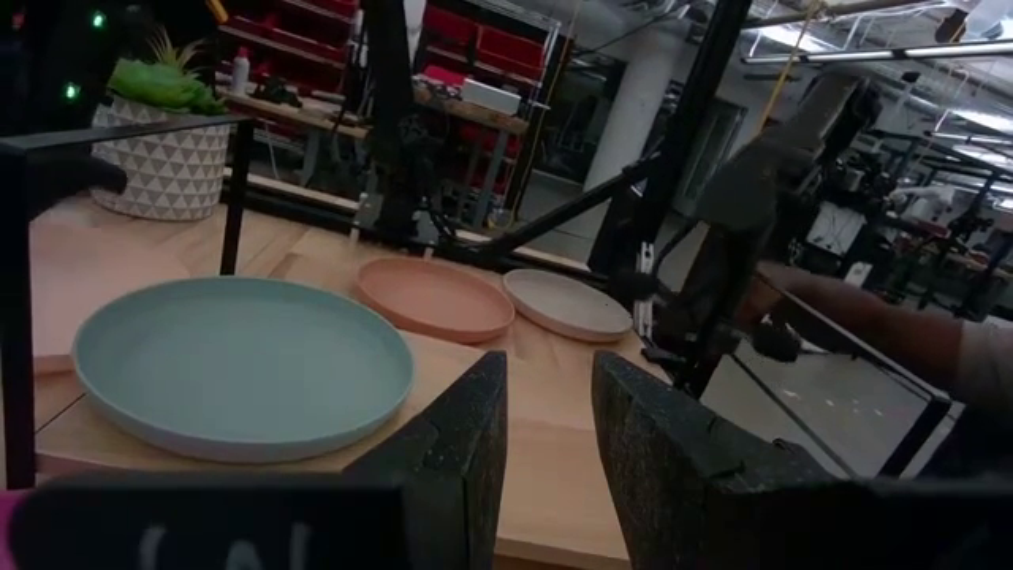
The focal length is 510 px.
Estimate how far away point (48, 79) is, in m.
0.378
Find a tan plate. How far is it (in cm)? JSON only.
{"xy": [557, 301], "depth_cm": 72.9}
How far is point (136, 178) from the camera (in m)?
0.573
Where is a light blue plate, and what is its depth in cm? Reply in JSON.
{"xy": [247, 371], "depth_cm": 33.3}
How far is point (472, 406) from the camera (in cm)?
7.9
